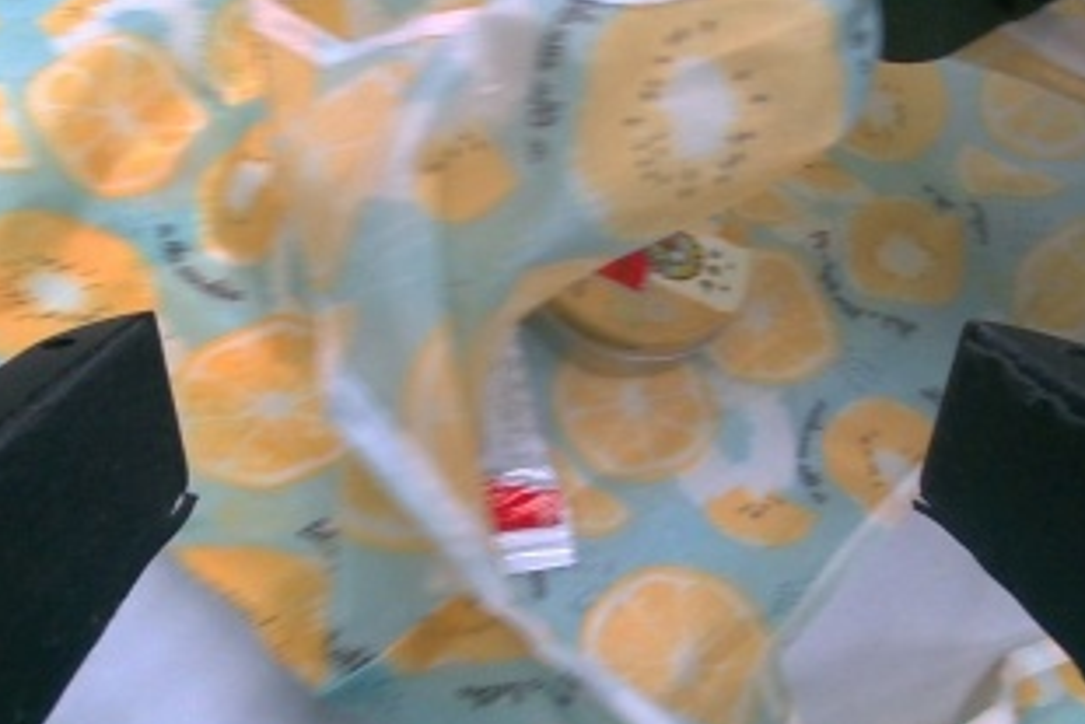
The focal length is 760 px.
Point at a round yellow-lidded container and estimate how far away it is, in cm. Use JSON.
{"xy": [652, 306], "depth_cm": 21.1}
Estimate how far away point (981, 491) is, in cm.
8.1
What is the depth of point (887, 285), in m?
0.253
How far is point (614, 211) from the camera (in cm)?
13.0
